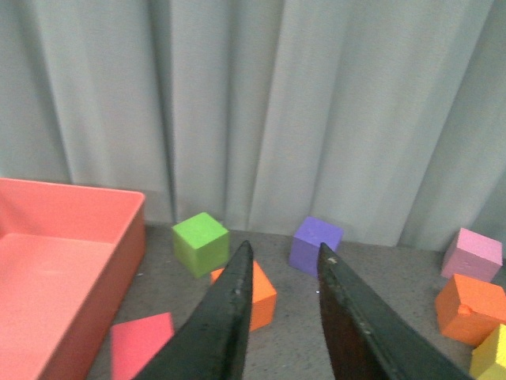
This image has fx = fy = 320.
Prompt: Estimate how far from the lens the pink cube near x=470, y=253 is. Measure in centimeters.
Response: about 45.9 cm

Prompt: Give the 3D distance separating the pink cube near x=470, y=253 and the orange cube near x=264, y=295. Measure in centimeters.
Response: about 32.0 cm

